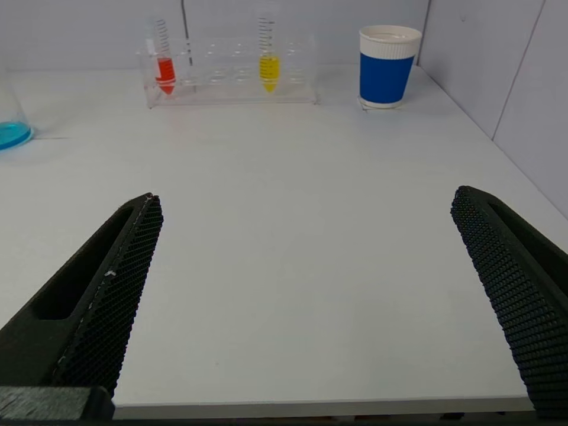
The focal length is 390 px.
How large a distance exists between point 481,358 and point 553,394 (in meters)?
0.175

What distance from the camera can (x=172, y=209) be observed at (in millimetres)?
351

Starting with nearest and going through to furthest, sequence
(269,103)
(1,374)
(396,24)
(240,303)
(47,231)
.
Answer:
1. (1,374)
2. (240,303)
3. (47,231)
4. (269,103)
5. (396,24)

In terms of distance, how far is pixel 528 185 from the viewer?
383mm

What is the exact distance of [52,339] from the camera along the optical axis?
7.0 cm

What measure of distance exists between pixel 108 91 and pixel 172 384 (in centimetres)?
50.7

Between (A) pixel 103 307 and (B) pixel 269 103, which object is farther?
(B) pixel 269 103

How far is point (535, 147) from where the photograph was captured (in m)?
0.382

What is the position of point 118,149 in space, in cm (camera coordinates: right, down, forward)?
(-19.2, -7.3, 44.2)

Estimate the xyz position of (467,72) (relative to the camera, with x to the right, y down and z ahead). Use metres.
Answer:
(0.243, -0.186, 0.513)

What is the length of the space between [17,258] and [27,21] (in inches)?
20.45

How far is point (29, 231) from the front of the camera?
1.073ft

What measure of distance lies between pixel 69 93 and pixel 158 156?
0.271 m

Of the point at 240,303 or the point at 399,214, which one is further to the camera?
the point at 399,214

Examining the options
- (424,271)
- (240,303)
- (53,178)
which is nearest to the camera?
(240,303)

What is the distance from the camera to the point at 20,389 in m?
0.060

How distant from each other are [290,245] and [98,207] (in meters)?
0.185

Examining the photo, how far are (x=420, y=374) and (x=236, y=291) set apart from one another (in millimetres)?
130

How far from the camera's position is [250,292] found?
0.273 m

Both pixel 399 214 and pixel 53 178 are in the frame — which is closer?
pixel 399 214

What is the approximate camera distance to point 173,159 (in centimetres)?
42.1

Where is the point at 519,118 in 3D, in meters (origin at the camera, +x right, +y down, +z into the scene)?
(0.247, -0.099, 0.407)

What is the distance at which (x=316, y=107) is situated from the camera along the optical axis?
20.86 inches
